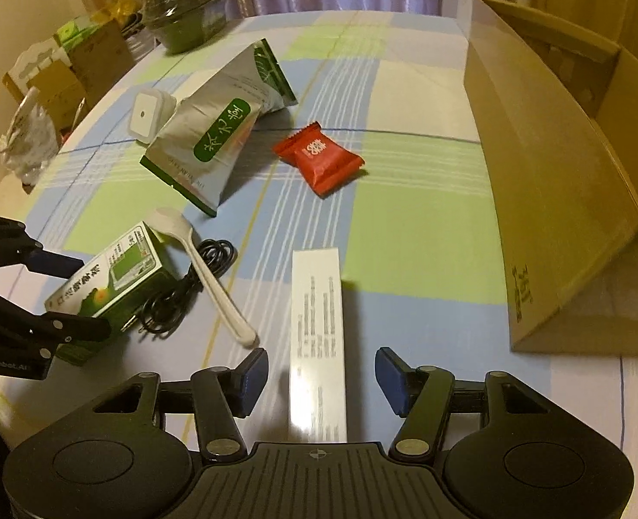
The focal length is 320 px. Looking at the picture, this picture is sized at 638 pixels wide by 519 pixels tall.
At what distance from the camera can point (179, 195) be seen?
279 millimetres

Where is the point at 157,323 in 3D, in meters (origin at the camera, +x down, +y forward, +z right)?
(0.043, 0.203, -0.113)

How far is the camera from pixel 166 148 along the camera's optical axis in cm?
21.0

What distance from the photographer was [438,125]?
296mm

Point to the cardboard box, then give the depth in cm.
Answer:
[547, 185], 13.9 cm

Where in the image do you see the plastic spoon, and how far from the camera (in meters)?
(206, 272), 0.215 meters

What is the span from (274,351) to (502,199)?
7.80 inches

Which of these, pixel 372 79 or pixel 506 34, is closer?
pixel 506 34

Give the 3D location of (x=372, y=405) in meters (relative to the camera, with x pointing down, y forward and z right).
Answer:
(0.082, 0.169, 0.031)

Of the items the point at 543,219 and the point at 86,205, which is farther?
the point at 86,205

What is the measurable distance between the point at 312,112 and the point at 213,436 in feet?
1.084

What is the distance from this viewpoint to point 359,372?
18.1cm

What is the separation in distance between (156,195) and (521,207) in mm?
308

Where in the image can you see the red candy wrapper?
[318, 159]

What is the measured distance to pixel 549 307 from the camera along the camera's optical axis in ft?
0.428

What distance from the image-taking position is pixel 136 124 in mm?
325

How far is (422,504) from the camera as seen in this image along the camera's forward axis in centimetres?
4.0

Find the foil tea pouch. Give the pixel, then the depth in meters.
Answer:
[208, 151], 0.234 meters

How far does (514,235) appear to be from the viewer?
19.0cm

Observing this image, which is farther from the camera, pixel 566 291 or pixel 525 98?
pixel 525 98

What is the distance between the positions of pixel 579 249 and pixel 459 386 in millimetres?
85
